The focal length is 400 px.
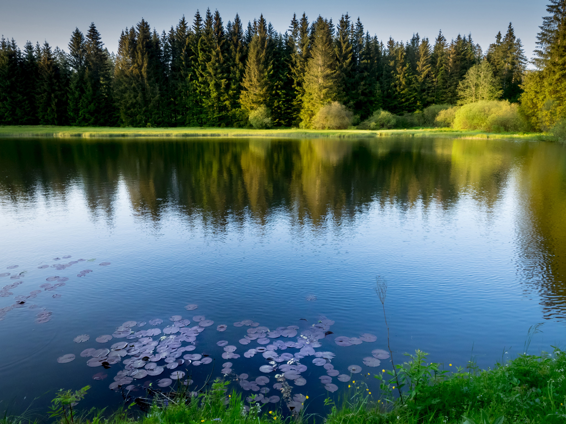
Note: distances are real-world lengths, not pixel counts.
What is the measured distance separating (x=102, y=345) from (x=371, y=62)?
8059 cm

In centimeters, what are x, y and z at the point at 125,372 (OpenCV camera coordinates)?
(-185, 188, 468)

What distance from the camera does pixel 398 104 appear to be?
77750mm

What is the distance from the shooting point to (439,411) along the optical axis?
365 centimetres

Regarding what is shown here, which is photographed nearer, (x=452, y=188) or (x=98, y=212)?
(x=98, y=212)

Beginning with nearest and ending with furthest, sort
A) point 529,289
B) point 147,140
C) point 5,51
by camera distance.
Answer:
point 529,289
point 147,140
point 5,51

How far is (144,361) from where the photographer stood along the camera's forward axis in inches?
191

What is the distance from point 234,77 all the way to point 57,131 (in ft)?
105

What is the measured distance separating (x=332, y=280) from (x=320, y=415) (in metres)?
3.51

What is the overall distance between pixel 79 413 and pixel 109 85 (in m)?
80.9

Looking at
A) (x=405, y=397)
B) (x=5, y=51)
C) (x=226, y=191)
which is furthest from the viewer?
(x=5, y=51)

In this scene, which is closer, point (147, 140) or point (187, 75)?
point (147, 140)

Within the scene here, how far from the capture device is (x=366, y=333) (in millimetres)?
5613

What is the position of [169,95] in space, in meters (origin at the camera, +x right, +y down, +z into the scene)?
(-22.00, -22.59, 77.25)

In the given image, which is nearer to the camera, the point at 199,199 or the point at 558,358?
the point at 558,358

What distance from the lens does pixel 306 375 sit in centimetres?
464

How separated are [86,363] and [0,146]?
38.5m

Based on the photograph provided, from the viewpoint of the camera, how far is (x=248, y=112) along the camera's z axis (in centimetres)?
7256

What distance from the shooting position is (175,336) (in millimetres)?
5465

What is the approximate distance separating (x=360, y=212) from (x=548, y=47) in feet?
184

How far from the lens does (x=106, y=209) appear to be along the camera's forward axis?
13070 millimetres

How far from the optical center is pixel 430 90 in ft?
260

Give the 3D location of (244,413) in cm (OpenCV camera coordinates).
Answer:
(-36, 190, 377)
